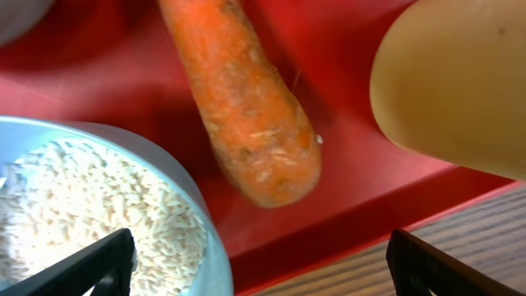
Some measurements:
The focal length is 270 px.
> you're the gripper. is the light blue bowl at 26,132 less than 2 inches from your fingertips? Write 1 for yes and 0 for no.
0
